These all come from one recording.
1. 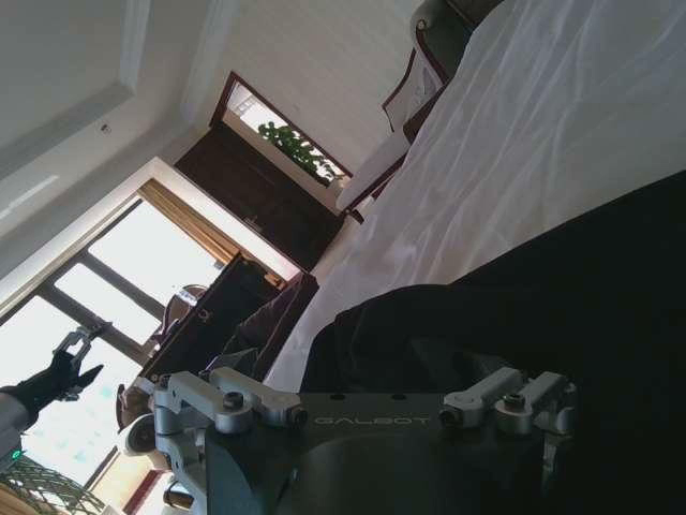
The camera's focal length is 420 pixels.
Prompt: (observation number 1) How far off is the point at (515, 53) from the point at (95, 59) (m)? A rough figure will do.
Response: Approx. 3.4 m.

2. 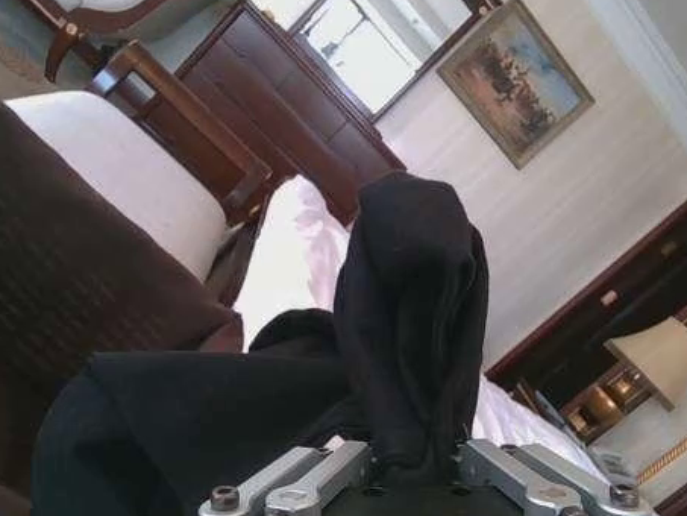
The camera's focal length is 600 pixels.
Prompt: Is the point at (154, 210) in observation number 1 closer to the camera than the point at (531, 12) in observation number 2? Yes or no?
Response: No.

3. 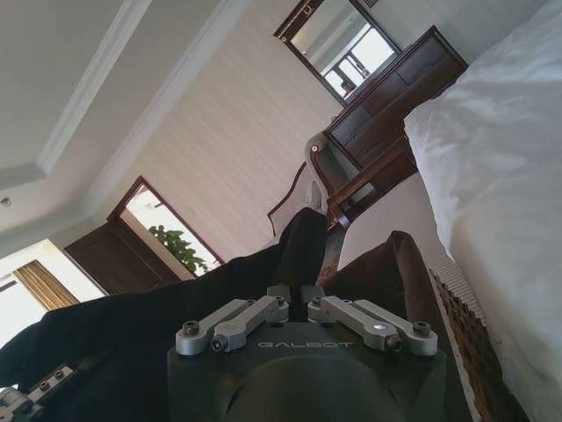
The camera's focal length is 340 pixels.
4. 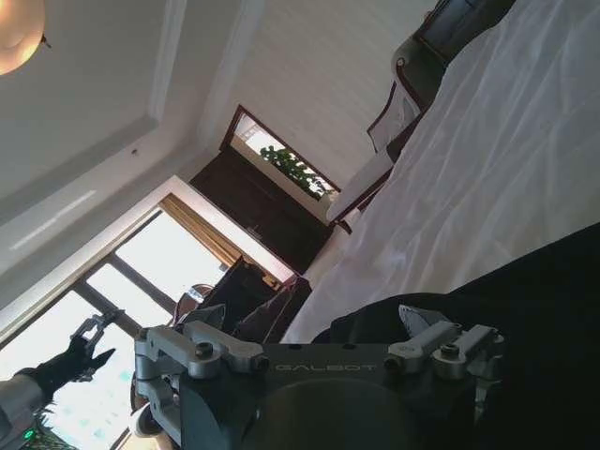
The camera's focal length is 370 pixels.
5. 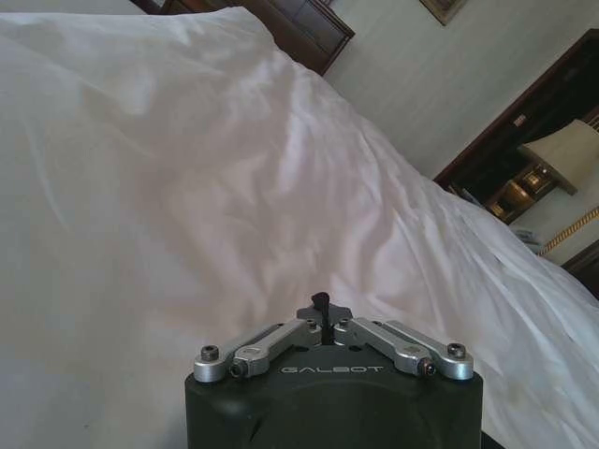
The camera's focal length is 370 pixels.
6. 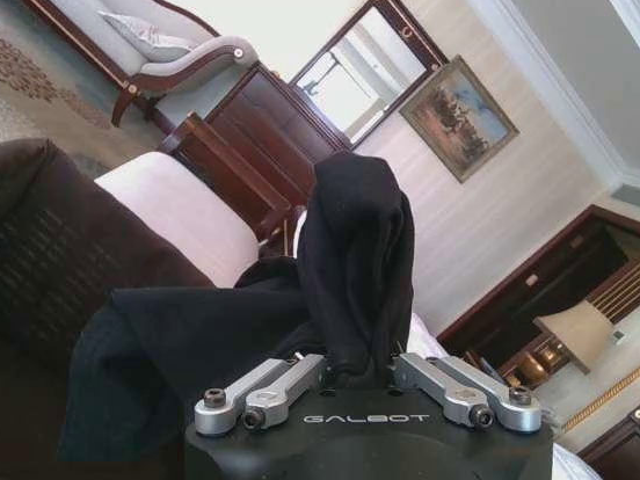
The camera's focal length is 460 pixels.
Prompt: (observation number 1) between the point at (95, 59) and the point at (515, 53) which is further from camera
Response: The point at (95, 59).

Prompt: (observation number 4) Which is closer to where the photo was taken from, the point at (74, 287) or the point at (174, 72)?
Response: The point at (174, 72).

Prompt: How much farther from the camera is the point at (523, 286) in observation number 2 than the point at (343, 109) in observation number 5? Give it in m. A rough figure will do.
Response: 2.9 m.

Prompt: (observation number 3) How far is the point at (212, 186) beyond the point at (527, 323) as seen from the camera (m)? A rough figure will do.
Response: Approx. 3.8 m.

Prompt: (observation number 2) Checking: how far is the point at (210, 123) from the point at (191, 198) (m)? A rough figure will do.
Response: Approx. 0.3 m.

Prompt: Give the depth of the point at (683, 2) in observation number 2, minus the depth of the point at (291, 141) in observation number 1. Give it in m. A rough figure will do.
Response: -2.0 m.

